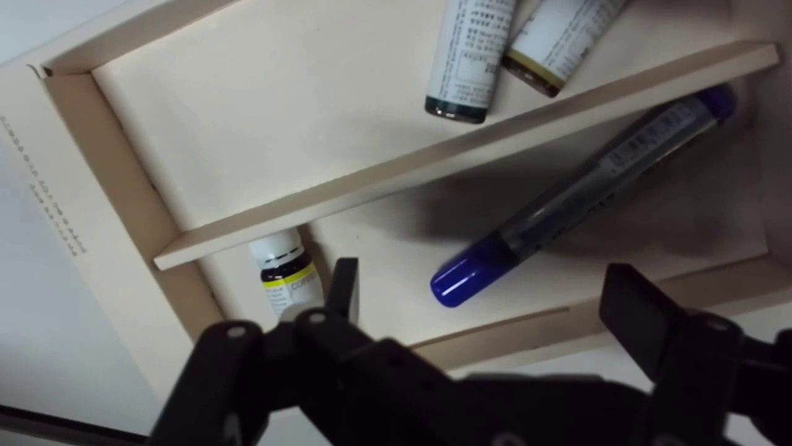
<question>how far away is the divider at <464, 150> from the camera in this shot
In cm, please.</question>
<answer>Somewhere near 16.5 cm.</answer>
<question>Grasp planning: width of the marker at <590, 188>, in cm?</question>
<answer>Maybe 1.6 cm.</answer>
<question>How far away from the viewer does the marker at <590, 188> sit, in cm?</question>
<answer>16.7 cm from the camera.</answer>
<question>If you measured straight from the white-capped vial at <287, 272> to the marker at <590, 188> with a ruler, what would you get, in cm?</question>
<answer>roughly 12.6 cm</answer>
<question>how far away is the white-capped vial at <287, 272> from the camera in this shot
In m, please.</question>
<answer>0.195 m.</answer>
